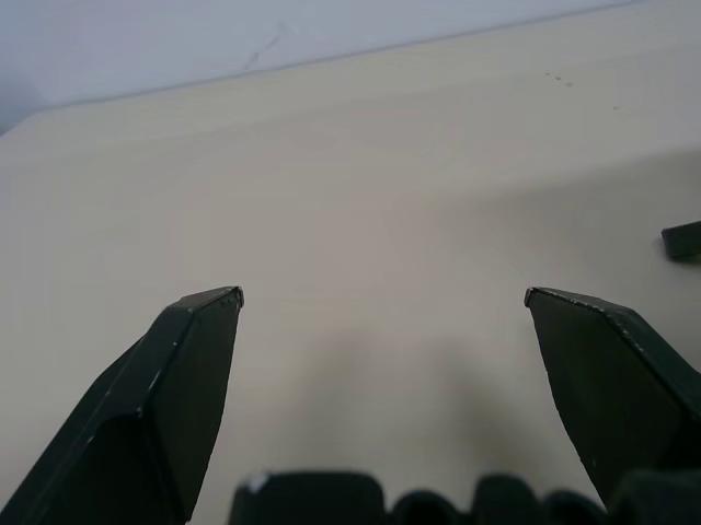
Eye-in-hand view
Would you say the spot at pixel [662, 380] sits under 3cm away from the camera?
no
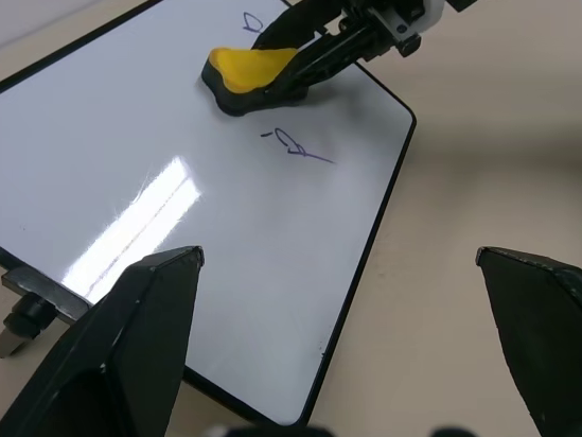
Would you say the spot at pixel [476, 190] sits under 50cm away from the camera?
yes
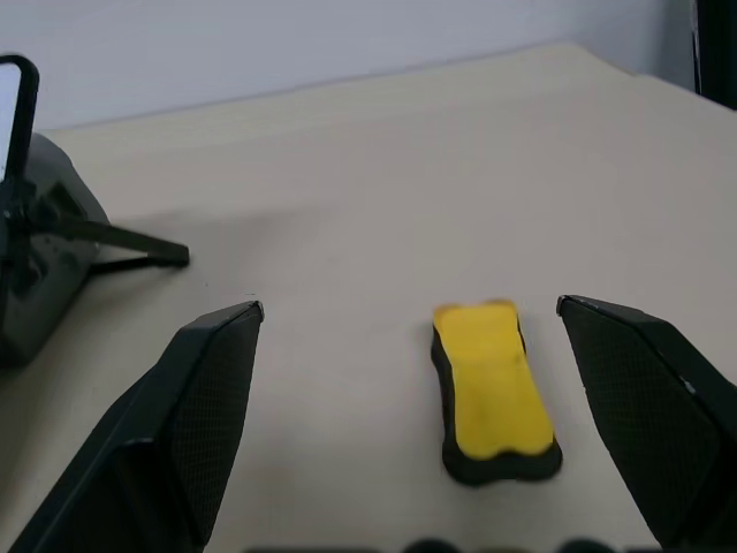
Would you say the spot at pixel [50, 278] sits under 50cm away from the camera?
yes
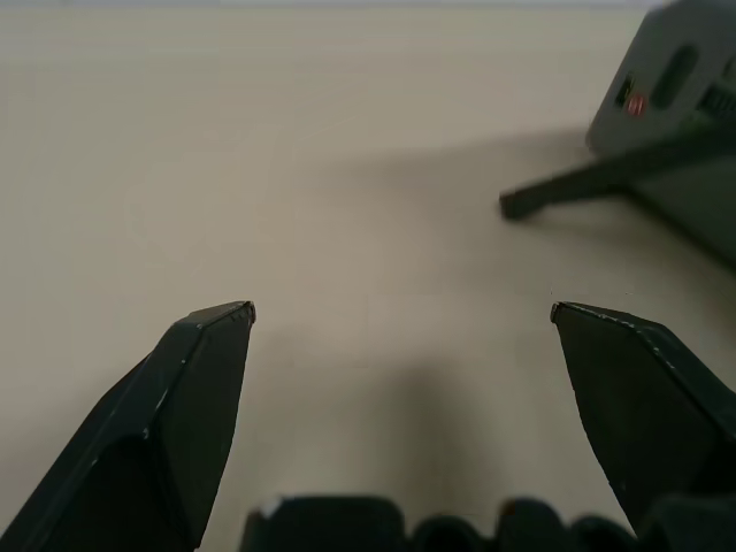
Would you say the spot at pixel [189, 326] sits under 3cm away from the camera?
no
